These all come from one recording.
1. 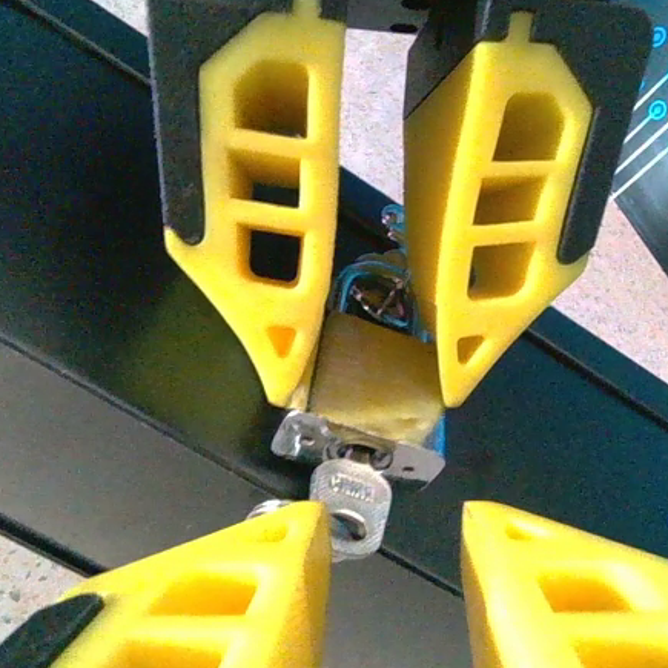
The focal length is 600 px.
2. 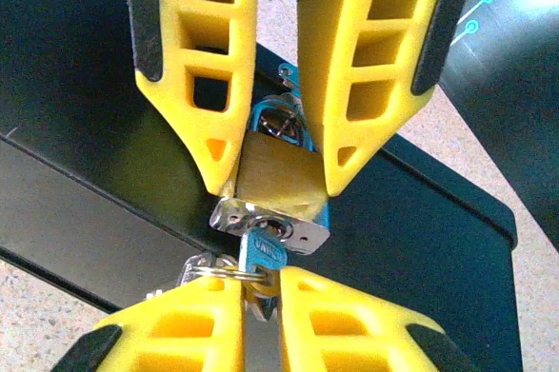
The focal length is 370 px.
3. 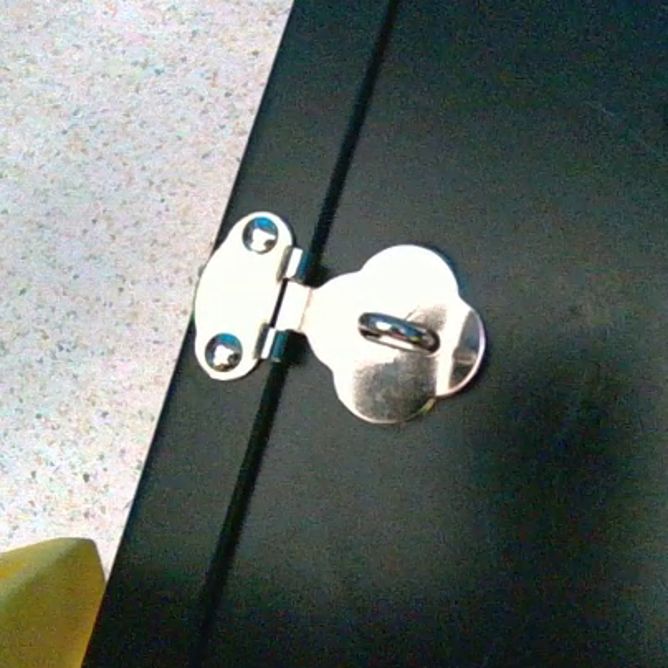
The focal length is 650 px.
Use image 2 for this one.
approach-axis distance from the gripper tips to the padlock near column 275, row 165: 20mm.
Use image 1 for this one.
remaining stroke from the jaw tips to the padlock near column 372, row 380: 24mm.
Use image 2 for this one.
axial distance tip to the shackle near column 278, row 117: 43mm.
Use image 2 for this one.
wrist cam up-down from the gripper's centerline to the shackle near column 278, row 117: Up: 28mm.
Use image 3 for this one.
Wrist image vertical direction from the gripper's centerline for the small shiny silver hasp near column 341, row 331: Up.
